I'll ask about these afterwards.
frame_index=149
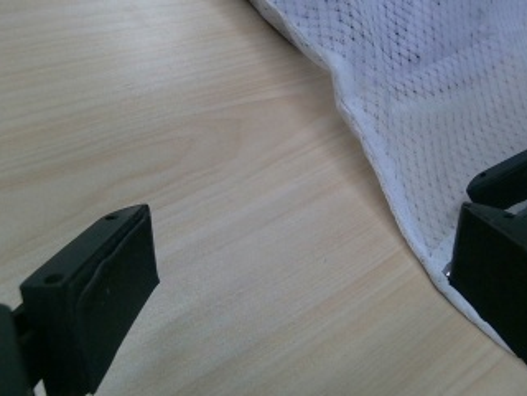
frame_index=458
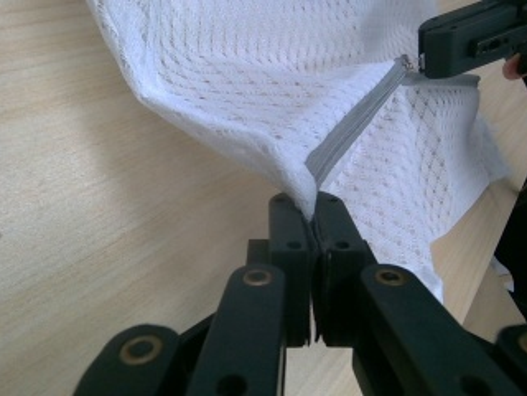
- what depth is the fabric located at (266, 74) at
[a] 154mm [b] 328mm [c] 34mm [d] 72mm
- [a]
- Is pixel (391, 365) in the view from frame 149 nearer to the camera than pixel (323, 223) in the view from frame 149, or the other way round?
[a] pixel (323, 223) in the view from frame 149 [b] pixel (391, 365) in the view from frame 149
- [b]
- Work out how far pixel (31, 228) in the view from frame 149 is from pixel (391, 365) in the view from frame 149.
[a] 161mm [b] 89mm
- [a]
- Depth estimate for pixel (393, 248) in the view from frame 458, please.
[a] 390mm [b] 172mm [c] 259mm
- [b]
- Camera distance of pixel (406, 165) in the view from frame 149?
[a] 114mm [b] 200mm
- [b]
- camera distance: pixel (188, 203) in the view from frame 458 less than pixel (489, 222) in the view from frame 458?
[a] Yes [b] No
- [a]
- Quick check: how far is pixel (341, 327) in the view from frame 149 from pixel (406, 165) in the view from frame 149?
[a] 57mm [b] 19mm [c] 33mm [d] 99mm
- [d]
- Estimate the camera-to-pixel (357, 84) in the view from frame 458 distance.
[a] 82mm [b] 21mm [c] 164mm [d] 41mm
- [c]
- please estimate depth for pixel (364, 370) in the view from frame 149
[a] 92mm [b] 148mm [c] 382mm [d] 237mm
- [b]
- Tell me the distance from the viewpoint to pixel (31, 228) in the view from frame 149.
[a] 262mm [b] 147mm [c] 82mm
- [b]
